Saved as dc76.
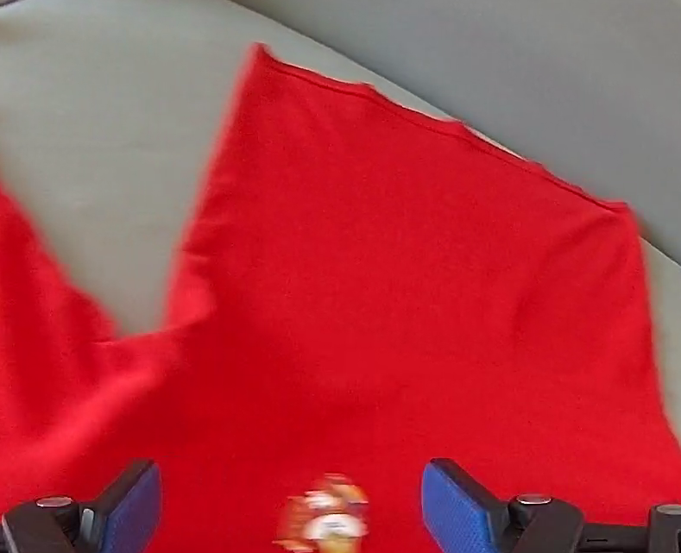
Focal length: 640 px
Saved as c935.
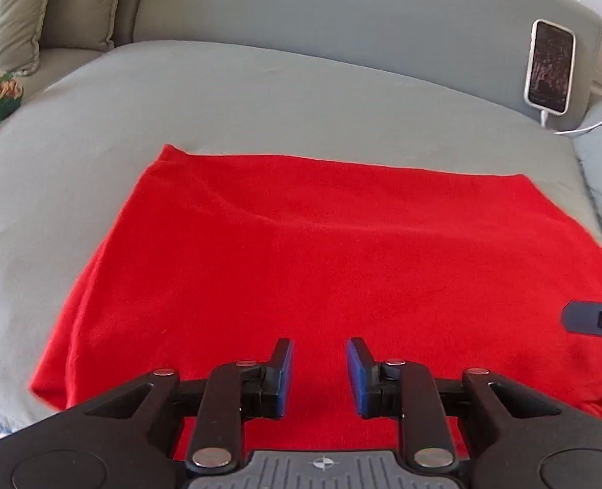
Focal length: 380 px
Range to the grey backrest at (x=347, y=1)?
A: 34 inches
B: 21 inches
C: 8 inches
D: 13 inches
B
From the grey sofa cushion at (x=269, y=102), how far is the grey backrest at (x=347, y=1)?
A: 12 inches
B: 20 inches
A
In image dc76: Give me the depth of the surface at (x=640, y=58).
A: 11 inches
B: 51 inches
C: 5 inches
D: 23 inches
D
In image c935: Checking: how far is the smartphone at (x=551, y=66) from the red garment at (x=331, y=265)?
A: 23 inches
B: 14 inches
A
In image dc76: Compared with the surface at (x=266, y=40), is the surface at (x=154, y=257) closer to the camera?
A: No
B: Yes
B
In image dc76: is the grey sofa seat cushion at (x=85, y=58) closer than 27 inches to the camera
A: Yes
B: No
A
